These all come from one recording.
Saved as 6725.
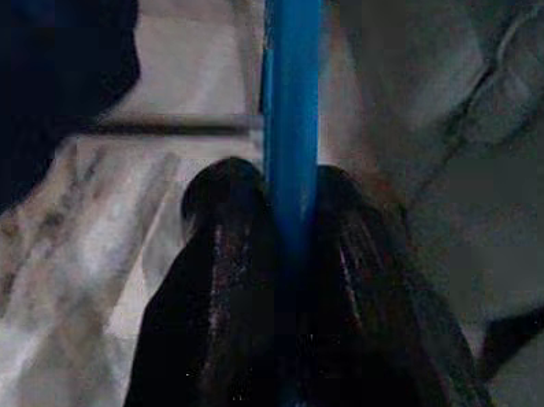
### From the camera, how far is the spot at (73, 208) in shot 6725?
I'd say 82.4 centimeters.

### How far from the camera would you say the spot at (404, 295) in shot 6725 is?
I'd say 6.5 centimeters.

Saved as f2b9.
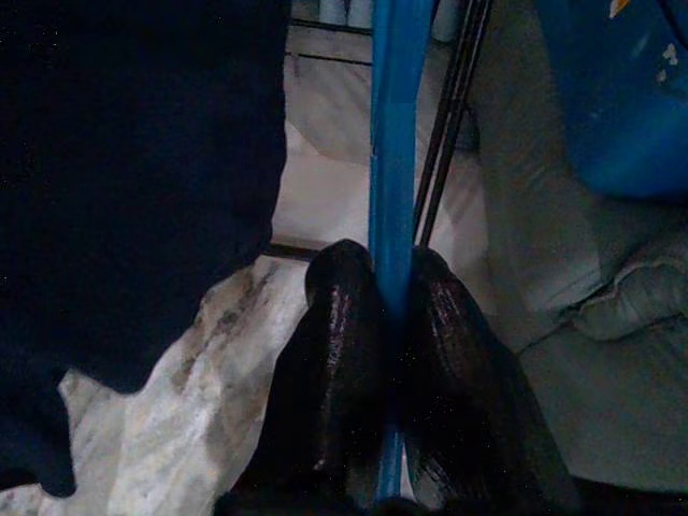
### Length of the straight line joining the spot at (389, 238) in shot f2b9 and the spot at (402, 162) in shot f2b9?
I get 1.3 centimeters.

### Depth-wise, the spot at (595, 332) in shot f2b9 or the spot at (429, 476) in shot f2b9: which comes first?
The spot at (429, 476) in shot f2b9, it seems.

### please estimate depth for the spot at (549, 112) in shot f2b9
The depth is 54.2 centimeters.

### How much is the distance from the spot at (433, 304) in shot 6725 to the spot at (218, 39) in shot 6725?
My estimate is 98.8 centimeters.

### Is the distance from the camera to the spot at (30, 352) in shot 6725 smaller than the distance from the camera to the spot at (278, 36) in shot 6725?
No

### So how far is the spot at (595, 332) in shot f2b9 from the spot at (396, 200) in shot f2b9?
My estimate is 51.0 centimeters.

